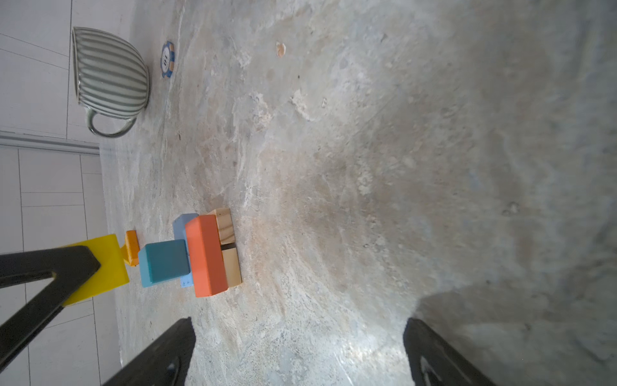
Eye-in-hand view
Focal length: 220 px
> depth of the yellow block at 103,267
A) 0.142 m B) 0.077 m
A
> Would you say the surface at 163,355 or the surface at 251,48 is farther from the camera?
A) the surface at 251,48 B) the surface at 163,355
A
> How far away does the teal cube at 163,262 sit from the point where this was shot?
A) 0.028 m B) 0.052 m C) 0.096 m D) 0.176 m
D
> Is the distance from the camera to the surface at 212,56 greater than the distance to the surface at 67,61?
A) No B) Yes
A
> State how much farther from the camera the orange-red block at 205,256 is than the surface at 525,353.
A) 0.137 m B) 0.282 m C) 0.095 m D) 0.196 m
C
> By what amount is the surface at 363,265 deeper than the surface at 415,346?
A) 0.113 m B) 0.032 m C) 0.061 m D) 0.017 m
B
